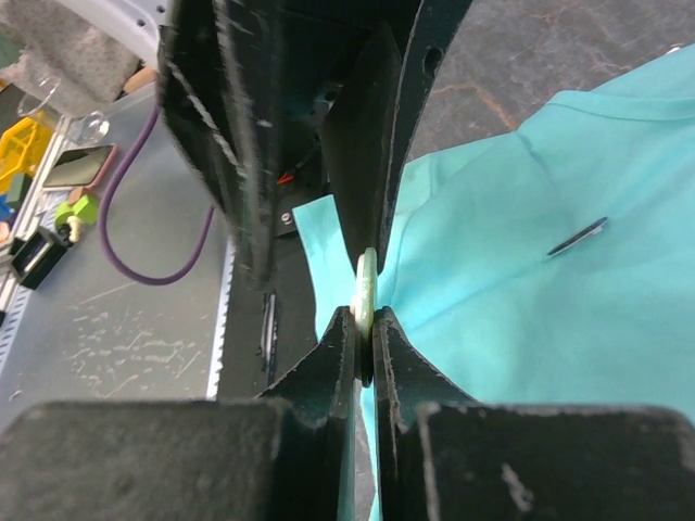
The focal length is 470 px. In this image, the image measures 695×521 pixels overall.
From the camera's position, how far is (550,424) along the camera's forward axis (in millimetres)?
32

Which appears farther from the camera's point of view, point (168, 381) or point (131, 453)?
point (168, 381)

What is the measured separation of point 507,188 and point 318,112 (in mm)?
190

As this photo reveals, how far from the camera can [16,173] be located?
8.070ft

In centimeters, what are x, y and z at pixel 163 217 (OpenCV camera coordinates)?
(-22.0, -5.1, 57.4)

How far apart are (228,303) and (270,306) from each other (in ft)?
0.174

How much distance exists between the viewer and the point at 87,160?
0.724 meters

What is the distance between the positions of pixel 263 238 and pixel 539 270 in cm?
22.4

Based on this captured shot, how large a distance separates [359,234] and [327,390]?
3.74 inches

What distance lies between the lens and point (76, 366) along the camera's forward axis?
1.705 feet

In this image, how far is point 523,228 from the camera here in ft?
1.073

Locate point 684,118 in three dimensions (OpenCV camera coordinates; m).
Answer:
(0.232, -0.097, 0.308)

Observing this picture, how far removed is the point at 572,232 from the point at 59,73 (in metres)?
0.767

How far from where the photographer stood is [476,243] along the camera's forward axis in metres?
0.336

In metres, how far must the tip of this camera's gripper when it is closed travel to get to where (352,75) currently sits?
0.090

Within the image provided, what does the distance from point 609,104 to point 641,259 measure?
4.76 inches

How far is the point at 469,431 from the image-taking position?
0.105ft

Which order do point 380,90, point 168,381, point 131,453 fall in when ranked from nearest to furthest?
1. point 131,453
2. point 380,90
3. point 168,381

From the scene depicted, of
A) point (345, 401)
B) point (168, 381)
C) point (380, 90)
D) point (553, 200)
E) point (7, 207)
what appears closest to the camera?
point (345, 401)

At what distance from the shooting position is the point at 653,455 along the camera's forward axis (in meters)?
0.030

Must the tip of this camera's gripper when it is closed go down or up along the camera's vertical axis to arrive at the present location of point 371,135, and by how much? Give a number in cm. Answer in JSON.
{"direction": "up", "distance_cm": 6.1}

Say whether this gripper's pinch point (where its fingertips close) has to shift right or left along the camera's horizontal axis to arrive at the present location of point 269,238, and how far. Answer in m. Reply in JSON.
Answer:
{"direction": "left", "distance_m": 0.030}

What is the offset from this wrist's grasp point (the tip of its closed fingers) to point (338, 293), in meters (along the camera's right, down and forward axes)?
(-0.013, 0.009, 0.227)

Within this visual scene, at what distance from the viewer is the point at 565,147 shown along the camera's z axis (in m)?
0.332

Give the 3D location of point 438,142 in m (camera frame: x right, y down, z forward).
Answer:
(0.082, -0.106, 0.419)

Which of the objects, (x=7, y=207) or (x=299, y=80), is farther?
(x=7, y=207)
